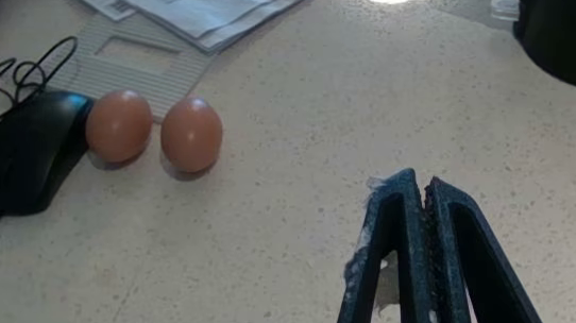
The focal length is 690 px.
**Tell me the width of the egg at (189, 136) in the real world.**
4.2 cm

